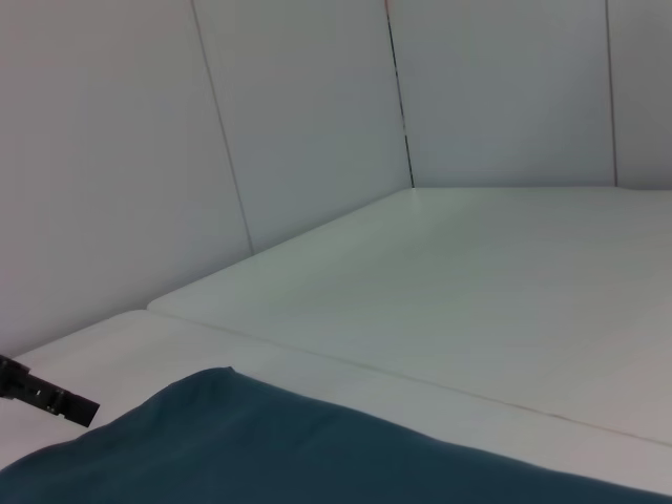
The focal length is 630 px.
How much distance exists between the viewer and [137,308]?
889 mm

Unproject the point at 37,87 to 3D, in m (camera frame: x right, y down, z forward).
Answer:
(-0.369, -0.201, 0.778)

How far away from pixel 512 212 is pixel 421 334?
0.403 metres

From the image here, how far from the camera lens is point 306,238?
1028mm

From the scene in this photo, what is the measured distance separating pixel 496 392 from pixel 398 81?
82.2cm

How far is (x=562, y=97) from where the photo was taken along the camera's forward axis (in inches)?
38.18

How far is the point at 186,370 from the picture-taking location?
2.071 ft

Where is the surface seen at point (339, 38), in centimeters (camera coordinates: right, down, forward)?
(-0.4, -36.6, 108.5)

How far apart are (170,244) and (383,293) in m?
0.357

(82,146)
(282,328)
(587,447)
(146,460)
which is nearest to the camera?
(587,447)

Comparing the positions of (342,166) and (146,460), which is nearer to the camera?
(146,460)

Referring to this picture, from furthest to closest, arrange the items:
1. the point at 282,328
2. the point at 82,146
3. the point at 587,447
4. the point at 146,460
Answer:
1. the point at 82,146
2. the point at 282,328
3. the point at 146,460
4. the point at 587,447

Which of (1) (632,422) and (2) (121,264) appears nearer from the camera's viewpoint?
(1) (632,422)

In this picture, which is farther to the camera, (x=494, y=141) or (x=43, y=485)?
(x=494, y=141)

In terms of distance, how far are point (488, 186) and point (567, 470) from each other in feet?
2.578

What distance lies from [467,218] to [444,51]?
0.324 meters

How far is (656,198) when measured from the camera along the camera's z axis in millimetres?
865

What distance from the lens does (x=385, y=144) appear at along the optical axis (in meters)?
1.188

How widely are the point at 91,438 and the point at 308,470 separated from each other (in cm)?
20.9

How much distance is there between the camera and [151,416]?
1.760 feet

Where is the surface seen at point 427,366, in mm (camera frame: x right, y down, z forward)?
(72, 95, 533)

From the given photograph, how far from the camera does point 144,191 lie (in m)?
0.882

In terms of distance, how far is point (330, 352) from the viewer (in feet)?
1.962
